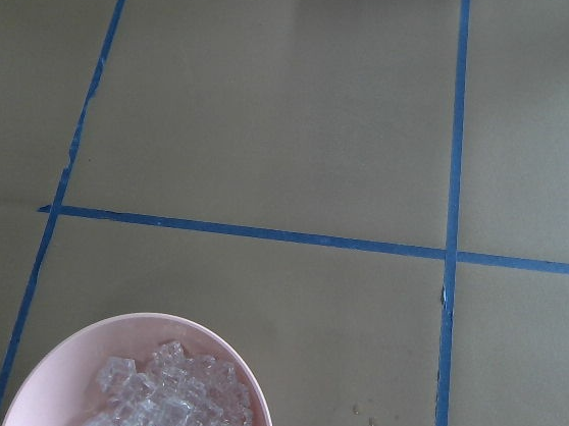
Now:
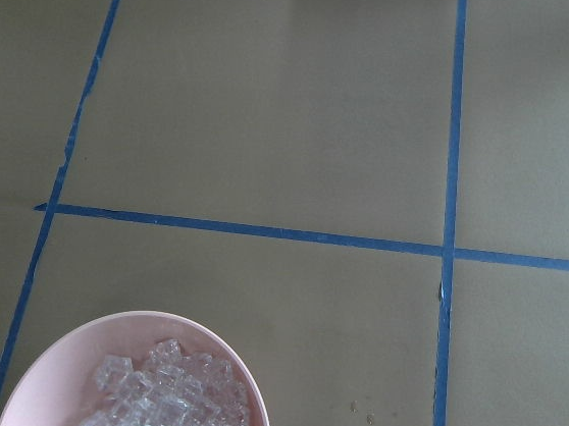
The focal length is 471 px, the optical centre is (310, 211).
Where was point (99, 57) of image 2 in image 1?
[103, 59]
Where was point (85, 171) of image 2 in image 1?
[88, 173]
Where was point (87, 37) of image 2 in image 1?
[91, 39]
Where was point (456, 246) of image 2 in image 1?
[458, 249]
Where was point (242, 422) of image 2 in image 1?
[244, 424]
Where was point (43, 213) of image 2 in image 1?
[47, 215]
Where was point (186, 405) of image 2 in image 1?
[189, 406]
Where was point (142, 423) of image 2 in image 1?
[145, 425]
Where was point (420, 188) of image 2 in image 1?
[423, 191]
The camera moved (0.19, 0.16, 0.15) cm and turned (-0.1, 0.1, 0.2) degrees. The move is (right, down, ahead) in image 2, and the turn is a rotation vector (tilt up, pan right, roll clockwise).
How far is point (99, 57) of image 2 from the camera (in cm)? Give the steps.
Match in image 1: (103, 59)
Lens distortion: small
Corrected for the turn = (103, 59) rotated by (0.1, -0.1, -0.2) degrees = (101, 59)
Parallax in x = 101 - 99 = 2 px, too small to triangulate
Depth by eye ≈ 53.9 cm
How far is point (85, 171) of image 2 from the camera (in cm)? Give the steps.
Match in image 1: (88, 173)
Lens distortion: small
Corrected for the turn = (88, 173) rotated by (0.1, -0.1, -0.2) degrees = (87, 173)
Parallax in x = 87 - 85 = 2 px, too small to triangulate
Depth by eye ≈ 49.7 cm
